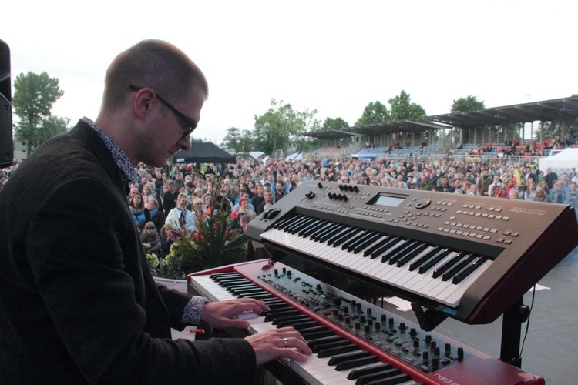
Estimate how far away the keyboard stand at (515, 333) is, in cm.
146.3
